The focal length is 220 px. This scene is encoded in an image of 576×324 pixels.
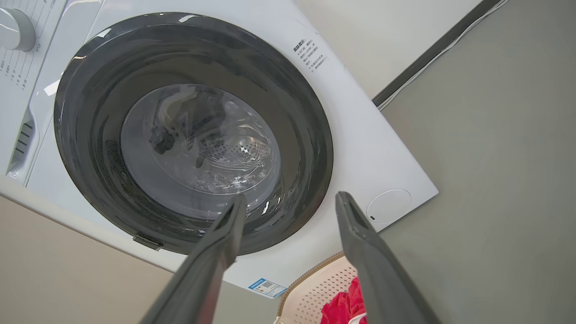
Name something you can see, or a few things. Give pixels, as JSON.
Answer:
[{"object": "basket", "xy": [315, 287]}]

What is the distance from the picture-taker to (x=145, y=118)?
36.7 centimetres

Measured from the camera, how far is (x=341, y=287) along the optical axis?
453mm

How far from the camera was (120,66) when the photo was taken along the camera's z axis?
0.974 ft

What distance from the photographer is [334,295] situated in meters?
0.47

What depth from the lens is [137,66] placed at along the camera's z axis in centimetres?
30.4

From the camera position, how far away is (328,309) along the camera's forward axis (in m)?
0.46
